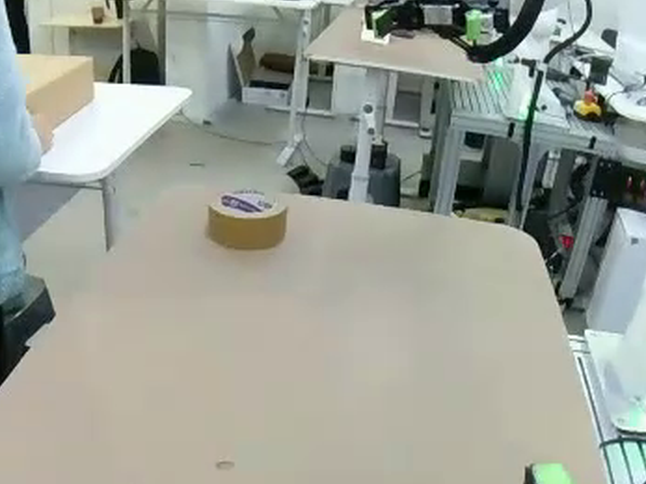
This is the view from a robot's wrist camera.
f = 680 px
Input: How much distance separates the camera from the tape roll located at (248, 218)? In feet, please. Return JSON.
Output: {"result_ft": 2.8}
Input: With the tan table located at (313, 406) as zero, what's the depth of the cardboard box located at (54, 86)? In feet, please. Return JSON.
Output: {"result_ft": 2.0}
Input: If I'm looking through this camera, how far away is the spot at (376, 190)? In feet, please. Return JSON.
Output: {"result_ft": 8.6}
